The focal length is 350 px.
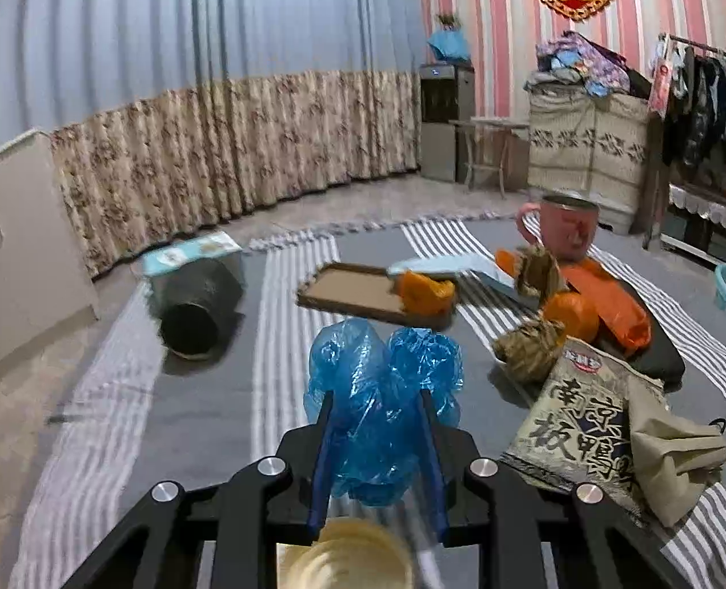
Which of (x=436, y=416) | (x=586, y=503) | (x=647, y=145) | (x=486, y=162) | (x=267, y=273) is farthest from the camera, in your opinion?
(x=486, y=162)

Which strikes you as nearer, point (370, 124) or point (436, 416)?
point (436, 416)

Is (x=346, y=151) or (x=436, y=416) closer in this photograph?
(x=436, y=416)

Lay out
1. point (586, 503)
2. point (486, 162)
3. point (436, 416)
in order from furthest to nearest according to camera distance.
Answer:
point (486, 162) → point (436, 416) → point (586, 503)

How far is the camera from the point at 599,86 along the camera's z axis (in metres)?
1.412

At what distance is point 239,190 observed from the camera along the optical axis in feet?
7.296

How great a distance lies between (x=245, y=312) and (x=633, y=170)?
2.194 metres

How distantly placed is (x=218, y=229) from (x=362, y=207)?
95.3cm

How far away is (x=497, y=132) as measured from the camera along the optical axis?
2.394 metres

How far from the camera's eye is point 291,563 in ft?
0.395

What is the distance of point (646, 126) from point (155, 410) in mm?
2350

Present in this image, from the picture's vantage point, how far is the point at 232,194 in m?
2.199

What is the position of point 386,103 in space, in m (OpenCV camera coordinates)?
(0.180, -1.597, 2.638)

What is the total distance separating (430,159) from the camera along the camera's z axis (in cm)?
286.3

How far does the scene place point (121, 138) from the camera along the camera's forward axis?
5.101 ft

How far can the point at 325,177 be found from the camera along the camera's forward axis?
104.26 inches

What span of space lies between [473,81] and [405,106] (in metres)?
0.629

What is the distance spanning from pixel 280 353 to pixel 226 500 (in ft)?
0.709

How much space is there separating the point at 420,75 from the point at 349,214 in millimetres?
1541

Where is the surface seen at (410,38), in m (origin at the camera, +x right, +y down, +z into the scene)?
(0.393, -2.275, 2.500)

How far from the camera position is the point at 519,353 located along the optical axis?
204mm

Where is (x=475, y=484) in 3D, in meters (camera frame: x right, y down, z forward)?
(0.024, 0.041, 0.066)
